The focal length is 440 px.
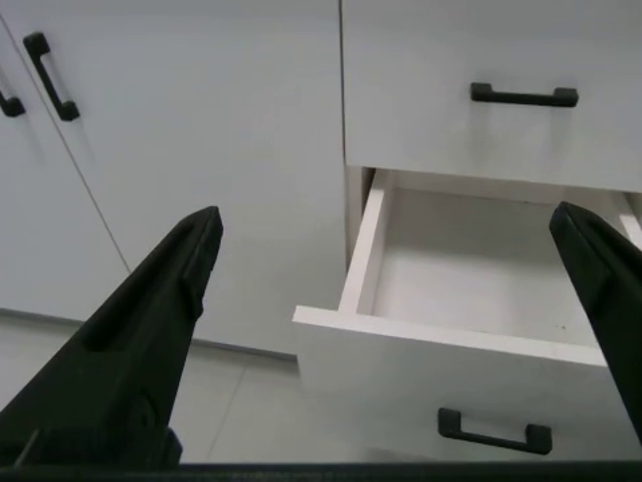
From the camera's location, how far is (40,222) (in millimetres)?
744

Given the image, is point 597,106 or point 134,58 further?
point 134,58

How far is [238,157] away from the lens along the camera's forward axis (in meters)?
0.569

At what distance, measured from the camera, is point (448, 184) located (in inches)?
29.52

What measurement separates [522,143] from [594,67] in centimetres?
9.8

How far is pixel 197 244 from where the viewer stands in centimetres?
11.3

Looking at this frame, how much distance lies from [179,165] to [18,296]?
0.547 meters

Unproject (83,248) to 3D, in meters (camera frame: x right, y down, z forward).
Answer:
(-0.391, 0.013, 0.760)

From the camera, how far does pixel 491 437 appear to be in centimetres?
39.3

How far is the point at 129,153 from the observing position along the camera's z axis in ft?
1.994

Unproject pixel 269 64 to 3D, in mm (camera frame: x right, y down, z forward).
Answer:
(-55, -189, 482)

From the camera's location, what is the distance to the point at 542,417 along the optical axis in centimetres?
38.1

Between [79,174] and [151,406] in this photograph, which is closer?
[151,406]

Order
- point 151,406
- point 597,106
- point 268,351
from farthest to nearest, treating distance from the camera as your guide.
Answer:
point 268,351, point 597,106, point 151,406

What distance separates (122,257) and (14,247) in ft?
0.687

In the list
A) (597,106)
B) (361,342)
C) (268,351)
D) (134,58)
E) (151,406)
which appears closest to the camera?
(151,406)

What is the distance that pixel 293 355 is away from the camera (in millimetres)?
891

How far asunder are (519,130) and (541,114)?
2.6 centimetres

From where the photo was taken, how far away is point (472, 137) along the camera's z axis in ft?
1.570

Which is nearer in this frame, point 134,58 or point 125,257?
point 134,58

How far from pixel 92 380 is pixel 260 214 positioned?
550 mm

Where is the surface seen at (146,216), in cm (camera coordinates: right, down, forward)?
(-25.7, -3.6, 67.6)

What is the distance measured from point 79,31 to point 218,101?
0.164m
